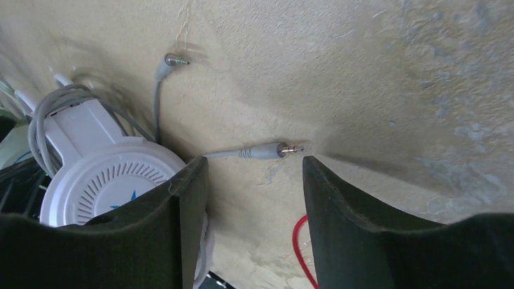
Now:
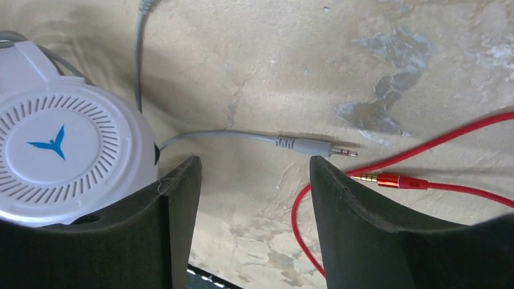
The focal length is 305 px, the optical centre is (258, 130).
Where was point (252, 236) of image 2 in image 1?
[271, 269]
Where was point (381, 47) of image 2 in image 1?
[444, 173]
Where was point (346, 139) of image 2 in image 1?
hidden
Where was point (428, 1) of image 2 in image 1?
[510, 152]
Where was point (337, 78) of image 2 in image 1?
[389, 182]
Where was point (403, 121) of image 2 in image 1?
hidden
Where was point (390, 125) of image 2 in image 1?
hidden
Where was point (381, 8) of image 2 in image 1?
[454, 141]
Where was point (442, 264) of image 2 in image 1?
on the gripper
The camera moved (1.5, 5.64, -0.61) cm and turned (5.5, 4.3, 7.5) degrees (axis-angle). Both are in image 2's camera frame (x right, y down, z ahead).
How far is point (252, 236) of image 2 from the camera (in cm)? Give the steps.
In image 1: (271, 269)
Lens distortion: small
Corrected for the turn = (271, 269) rotated by (-5.5, -4.3, -7.5) degrees = (269, 304)
Parallax in y = 304 - 236 = 68 px
Pixels from centre = 304 - 130 = 174 px
Depth = (focal length * move down - pixels from centre * move ahead) / parallax = (305 * 5.64 - 174 * (-0.61)) / 68 = (1720.2 - (-106.14)) / 68 = 1826.34 / 68 = 26.9 cm
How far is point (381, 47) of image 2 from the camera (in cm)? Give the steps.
In image 1: (444, 173)
Lens distortion: small
Corrected for the turn = (444, 173) rotated by (-5.5, -4.3, -7.5) degrees = (422, 178)
Parallax in y = 178 - 47 = 131 px
Pixels from centre = 178 - 130 = 48 px
Depth = (focal length * move down - pixels from centre * move ahead) / parallax = (305 * 5.64 - 48 * (-0.61)) / 131 = (1720.2 - (-29.28)) / 131 = 1749.48 / 131 = 13.4 cm
